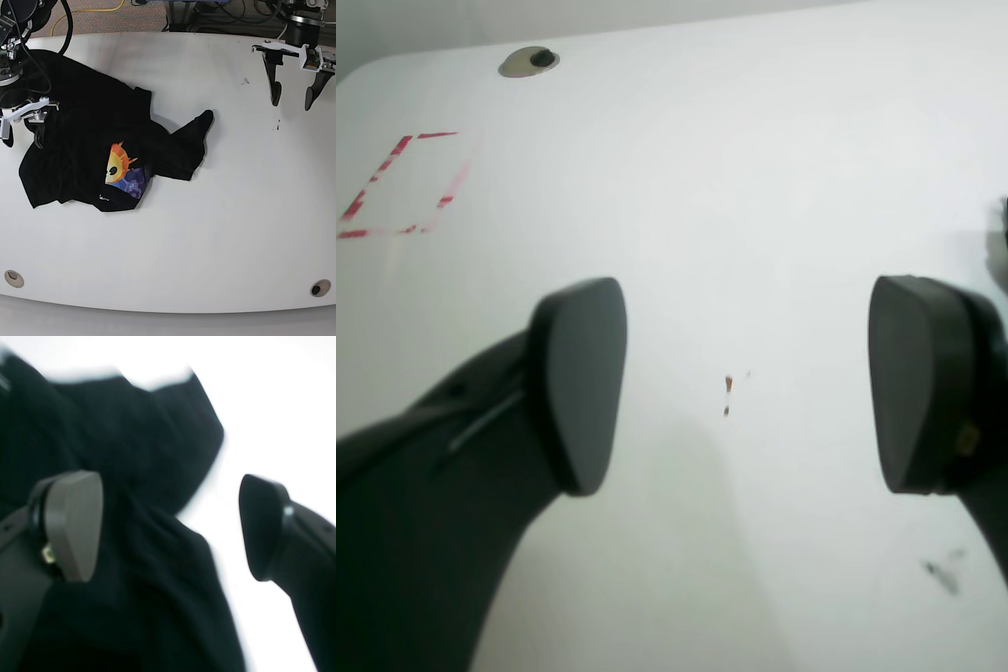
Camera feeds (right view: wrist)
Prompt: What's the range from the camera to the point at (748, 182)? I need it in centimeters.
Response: about 37.4cm

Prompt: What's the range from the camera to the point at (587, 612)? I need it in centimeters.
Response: about 20.3cm

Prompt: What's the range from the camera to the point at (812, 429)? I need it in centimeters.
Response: about 22.9cm

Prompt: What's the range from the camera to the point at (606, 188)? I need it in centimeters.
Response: about 41.0cm

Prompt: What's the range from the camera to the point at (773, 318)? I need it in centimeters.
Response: about 27.9cm

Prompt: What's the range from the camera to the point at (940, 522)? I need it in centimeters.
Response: about 18.6cm

